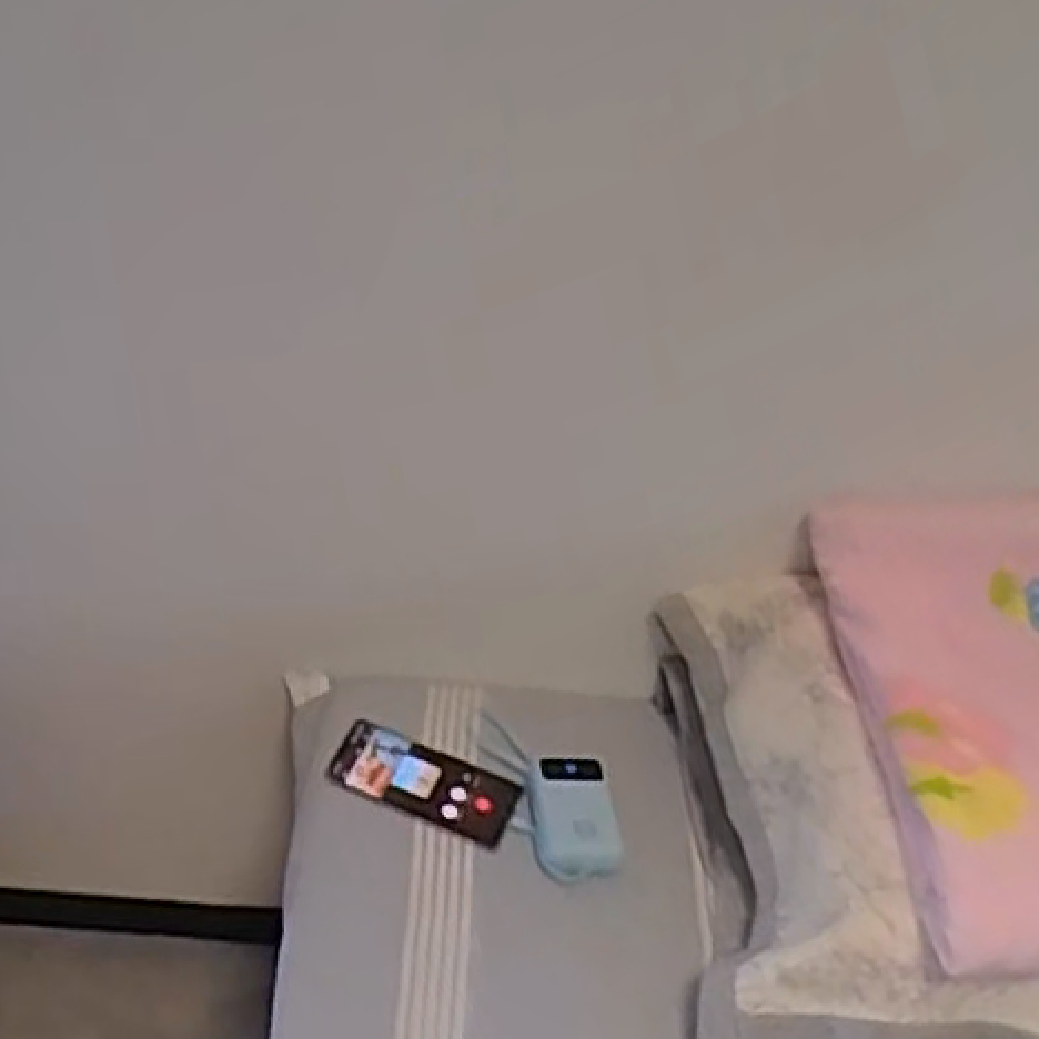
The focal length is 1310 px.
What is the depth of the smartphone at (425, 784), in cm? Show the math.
Opposite edges: (339, 747), (512, 820)
Physical size parallel to the image plane ≈ 16.6 cm
Size in pixels = √((512 − 339)² + (820 − 747)²) = 188 px
Distance = focal length × physical size / size in pixels = 1310 × 16.6 / 188 = 115.7 cm
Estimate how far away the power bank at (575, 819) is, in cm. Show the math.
Opposite edges: (573, 757), (573, 881)
Physical size parallel to the image plane ≈ 10.6 cm
Size in pixels = 881 − 757 = 124 px
Distance = focal length × physical size / size in pixels = 1310 × 10.6 / 124 = 112.0 cm
